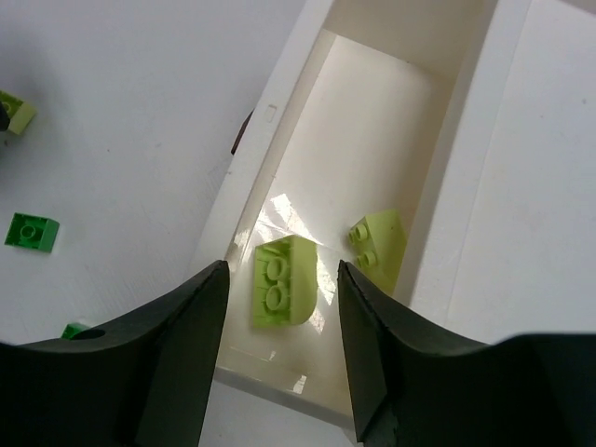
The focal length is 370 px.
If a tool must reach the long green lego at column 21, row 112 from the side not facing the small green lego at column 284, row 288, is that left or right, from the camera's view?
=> left
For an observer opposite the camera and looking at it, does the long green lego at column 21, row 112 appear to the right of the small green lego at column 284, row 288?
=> yes
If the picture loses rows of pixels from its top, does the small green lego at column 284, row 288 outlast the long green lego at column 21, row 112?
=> yes
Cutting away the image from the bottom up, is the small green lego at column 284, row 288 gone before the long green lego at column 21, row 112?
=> yes
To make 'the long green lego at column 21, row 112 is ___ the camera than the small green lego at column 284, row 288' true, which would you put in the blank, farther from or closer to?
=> farther from
